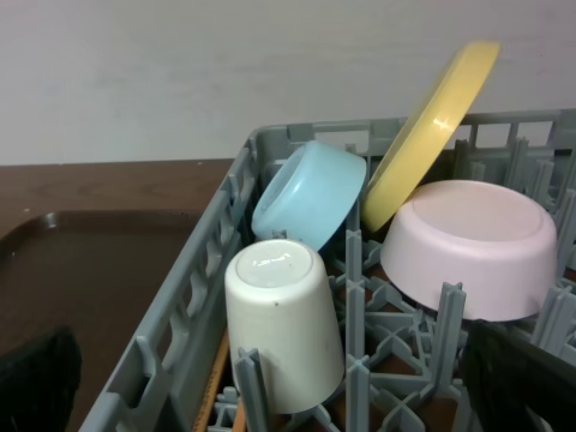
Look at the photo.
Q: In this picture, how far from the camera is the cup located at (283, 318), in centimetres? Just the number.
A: 20.2
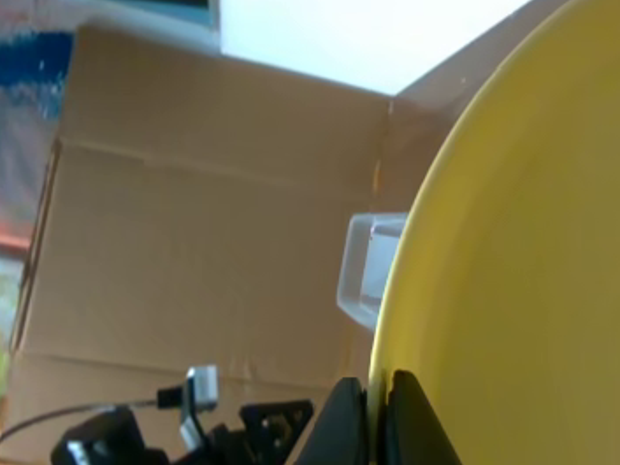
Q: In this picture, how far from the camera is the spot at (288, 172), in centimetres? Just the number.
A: 114.3
